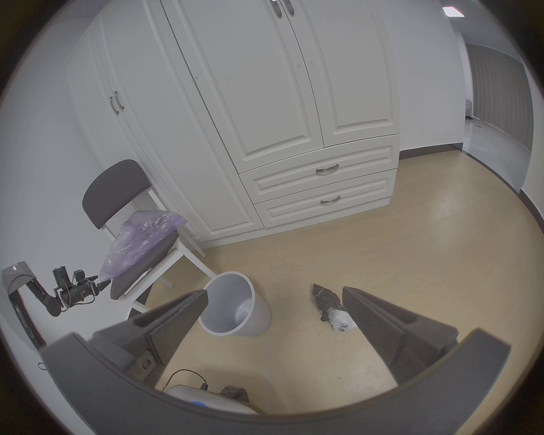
Which has the lower depth value, point column 260, row 142 or point column 264, row 292?
=> point column 260, row 142
I'd like to know the distance between point column 256, row 109 and point column 276, row 274.
=> about 736 mm
Quick check: how far is point column 180, row 136 from point column 264, row 292?
=> about 803 mm
Depth estimate for point column 180, row 136, please.
=> about 517 mm
Point column 220, row 148 to point column 188, row 343, how far?
=> about 947 mm
